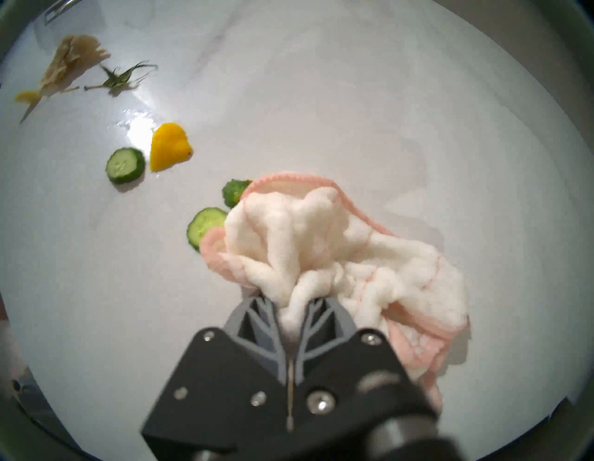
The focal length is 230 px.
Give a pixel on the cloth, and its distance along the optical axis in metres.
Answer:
(322,238), 0.106 metres

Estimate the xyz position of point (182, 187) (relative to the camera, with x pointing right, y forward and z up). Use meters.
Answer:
(-0.071, 0.141, 0.026)

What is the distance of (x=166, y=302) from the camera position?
0.115m

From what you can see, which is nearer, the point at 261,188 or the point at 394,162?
the point at 261,188

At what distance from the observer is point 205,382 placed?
55 millimetres

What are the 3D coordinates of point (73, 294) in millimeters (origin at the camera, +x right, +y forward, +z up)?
(-129, 109, -39)

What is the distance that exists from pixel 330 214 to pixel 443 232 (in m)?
0.098

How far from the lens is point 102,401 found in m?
0.091

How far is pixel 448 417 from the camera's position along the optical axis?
10.5cm

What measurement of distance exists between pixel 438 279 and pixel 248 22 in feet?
1.042

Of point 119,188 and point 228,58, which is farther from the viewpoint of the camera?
point 228,58

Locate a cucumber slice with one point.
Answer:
(206, 225)

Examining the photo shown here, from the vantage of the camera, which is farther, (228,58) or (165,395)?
(228,58)

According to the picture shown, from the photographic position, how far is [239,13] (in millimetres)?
234

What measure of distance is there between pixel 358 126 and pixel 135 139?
0.171 metres

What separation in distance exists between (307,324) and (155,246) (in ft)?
0.323

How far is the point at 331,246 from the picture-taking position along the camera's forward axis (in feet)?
0.365

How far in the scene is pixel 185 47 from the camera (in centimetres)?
19.7

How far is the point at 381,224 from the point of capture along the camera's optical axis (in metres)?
0.146
